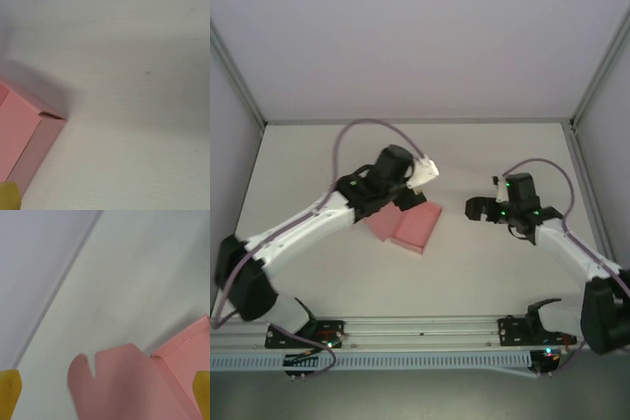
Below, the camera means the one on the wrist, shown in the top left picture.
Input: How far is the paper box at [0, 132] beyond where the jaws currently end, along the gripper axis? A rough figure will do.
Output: 0.15 m
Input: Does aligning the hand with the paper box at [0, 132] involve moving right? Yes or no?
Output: no
